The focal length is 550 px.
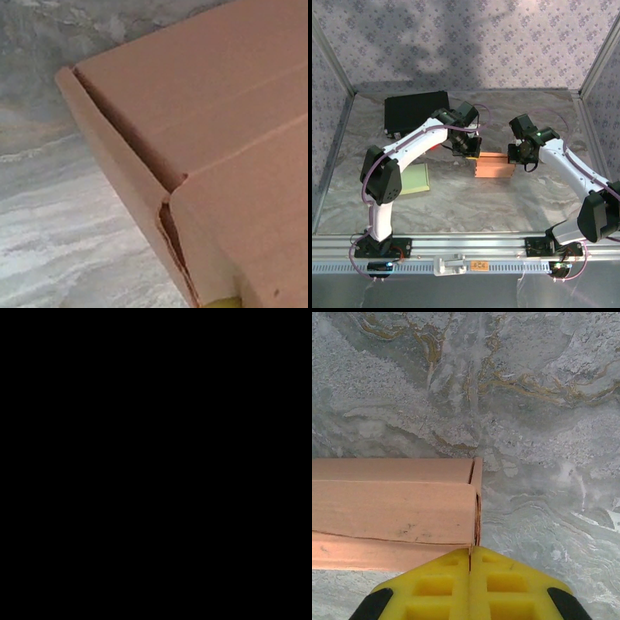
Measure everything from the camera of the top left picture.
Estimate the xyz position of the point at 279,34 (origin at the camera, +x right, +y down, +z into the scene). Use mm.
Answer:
(37, -35, 158)

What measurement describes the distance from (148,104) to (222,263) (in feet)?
0.197

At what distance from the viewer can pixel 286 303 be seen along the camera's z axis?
0.081 metres

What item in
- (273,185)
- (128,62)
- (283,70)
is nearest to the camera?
(273,185)

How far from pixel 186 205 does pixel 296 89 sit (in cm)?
4.3

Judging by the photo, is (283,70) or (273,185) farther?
(283,70)

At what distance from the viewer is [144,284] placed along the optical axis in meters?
0.243

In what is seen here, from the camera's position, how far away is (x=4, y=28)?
0.619 ft

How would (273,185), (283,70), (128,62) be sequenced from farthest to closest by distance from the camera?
(128,62)
(283,70)
(273,185)

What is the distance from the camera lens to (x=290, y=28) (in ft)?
0.527

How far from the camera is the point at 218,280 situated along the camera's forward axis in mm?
101

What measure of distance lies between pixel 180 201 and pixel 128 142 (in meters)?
0.036

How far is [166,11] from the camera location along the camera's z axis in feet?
0.662

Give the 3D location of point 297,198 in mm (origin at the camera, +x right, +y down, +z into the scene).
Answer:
(25, 8, 95)

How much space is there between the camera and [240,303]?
0.086 metres

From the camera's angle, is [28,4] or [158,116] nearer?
[158,116]

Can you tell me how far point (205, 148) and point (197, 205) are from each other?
1.8 centimetres

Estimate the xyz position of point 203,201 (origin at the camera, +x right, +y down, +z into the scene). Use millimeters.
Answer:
(9, 9, 99)

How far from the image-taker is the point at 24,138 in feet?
0.670

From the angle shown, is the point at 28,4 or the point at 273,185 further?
the point at 28,4

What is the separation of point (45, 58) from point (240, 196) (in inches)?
4.64

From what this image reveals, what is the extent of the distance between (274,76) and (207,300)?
56mm

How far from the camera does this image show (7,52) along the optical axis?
0.192 meters
